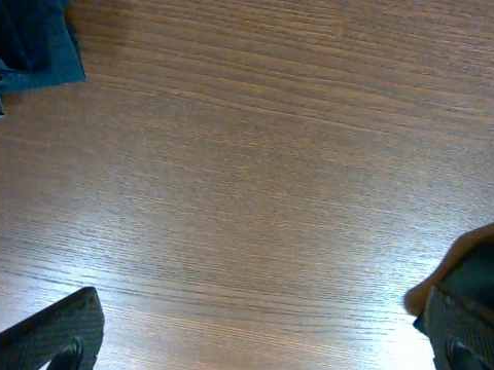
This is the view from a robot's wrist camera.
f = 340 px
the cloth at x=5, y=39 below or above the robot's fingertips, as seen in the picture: above
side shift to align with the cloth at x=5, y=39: left: 13.7 centimeters
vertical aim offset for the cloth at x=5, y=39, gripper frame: up: 6.5 centimeters
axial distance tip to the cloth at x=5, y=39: 12.0 centimeters
